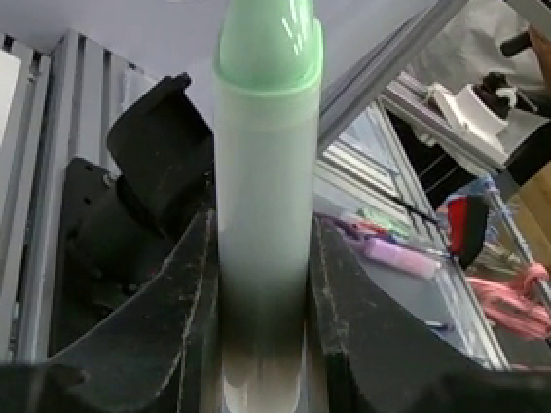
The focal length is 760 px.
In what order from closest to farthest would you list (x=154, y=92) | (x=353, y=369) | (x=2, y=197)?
(x=353, y=369), (x=154, y=92), (x=2, y=197)

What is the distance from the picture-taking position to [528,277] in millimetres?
2346

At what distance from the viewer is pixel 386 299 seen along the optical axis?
0.337 feet

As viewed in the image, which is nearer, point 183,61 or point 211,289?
point 211,289

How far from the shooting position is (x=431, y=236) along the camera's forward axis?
1032mm

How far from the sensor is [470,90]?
1.485m

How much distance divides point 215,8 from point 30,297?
1.313ft

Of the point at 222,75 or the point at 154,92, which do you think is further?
the point at 154,92

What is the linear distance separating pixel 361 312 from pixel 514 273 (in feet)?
8.049

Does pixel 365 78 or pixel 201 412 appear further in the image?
pixel 365 78

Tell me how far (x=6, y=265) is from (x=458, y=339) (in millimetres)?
532

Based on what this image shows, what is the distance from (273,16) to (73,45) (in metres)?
0.694

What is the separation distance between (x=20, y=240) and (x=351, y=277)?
45.0 centimetres

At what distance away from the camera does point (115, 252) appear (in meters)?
0.512

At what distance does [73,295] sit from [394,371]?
0.447m

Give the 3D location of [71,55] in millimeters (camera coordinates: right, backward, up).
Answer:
(-198, -727, 146)

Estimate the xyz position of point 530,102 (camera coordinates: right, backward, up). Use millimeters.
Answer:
(490, -1440, 200)

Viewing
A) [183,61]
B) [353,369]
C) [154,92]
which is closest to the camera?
[353,369]

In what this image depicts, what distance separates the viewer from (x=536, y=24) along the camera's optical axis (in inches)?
36.86

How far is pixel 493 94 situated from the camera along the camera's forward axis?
1481mm

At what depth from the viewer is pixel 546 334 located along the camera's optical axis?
230.7cm

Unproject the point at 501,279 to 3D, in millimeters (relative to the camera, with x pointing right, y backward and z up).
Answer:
(709, -2400, -227)

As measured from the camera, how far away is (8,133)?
592 mm
